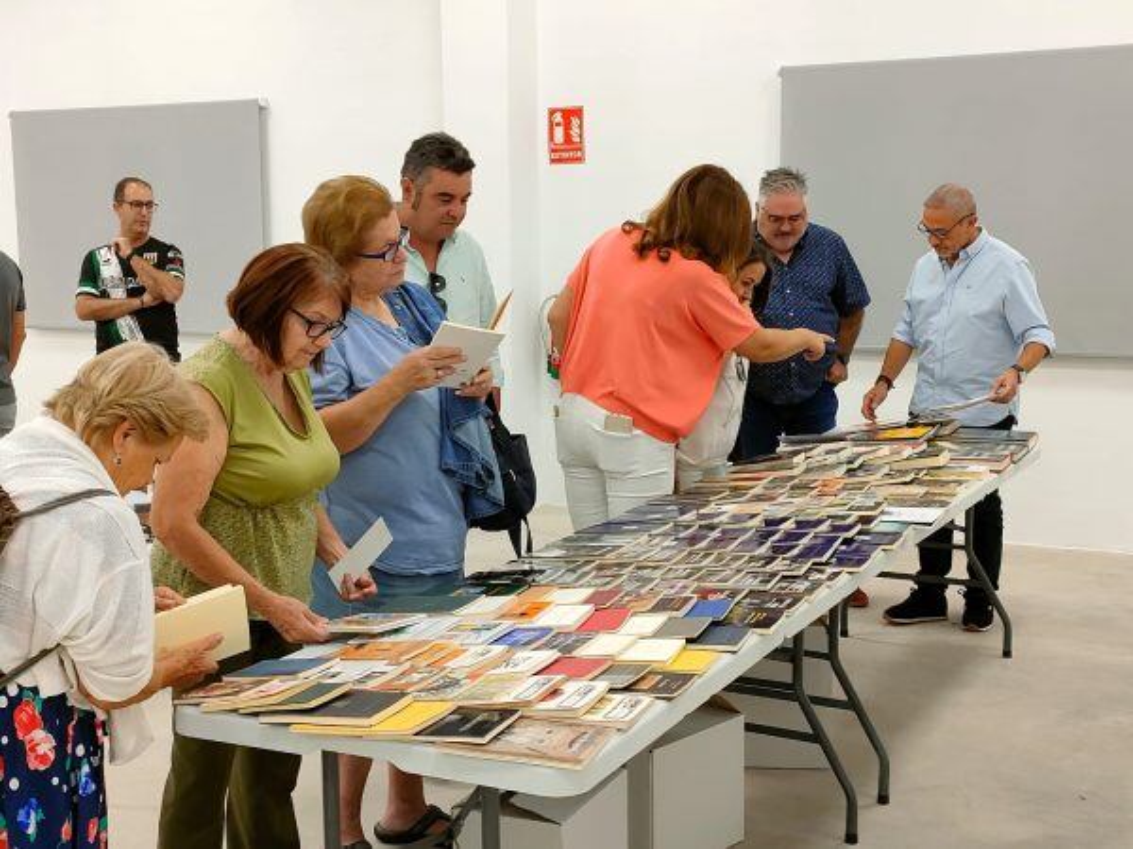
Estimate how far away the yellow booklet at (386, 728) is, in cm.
184.9
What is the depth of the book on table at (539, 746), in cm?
177.7
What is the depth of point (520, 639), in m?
2.279
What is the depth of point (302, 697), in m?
1.940
